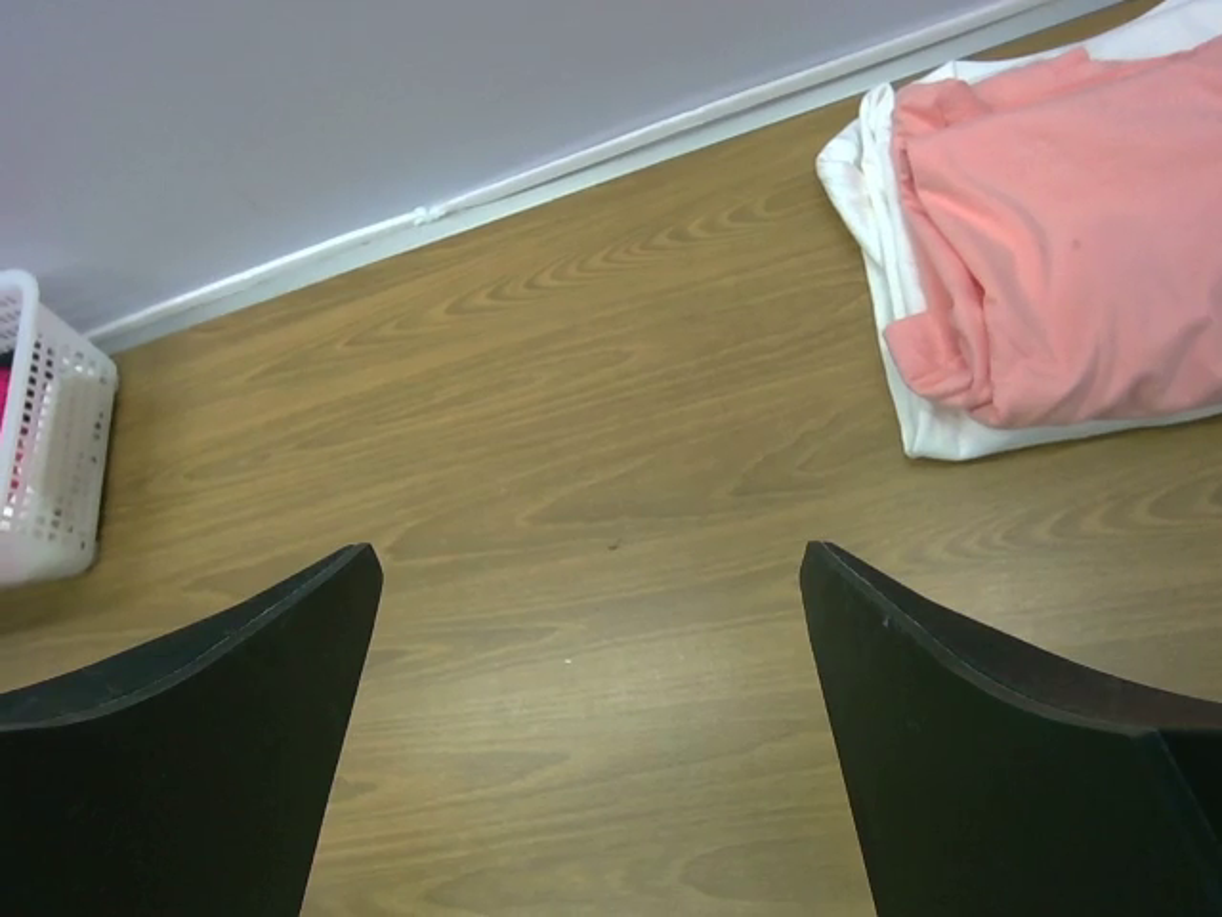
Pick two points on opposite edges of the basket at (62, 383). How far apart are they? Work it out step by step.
Real span ≈ 20.5 cm
Edge pixels: (58, 319), (58, 577)
Apparent span = 577 - 319 = 258 px
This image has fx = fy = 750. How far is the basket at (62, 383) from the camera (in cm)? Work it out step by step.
Distance from the camera = focal length * real span / apparent span = 750 * 20.5 / 258 = 59.6 cm
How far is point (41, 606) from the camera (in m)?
0.626
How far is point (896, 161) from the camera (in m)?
0.408
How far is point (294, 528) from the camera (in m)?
0.551
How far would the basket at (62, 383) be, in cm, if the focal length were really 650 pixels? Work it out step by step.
Distance from the camera = focal length * real span / apparent span = 650 * 20.5 / 258 = 51.6 cm
